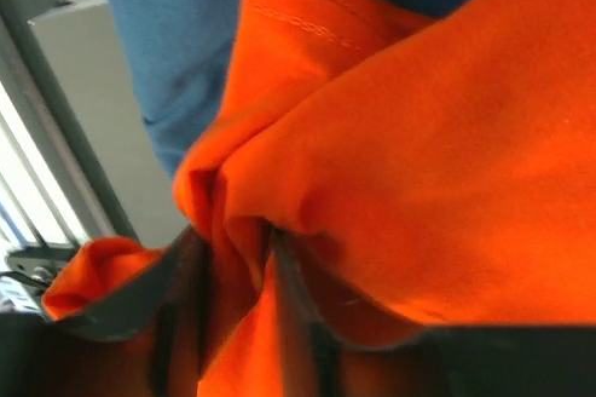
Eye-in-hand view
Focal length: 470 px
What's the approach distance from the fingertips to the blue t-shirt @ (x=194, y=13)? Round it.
4 cm along the approach axis.
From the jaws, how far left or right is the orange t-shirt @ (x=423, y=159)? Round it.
Best guess: 4 cm to the right.
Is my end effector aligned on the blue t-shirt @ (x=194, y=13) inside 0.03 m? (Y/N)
N.
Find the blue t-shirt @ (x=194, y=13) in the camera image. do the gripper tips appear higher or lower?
The gripper tips are lower in the camera image.
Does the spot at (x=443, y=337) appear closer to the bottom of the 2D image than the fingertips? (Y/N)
Y.
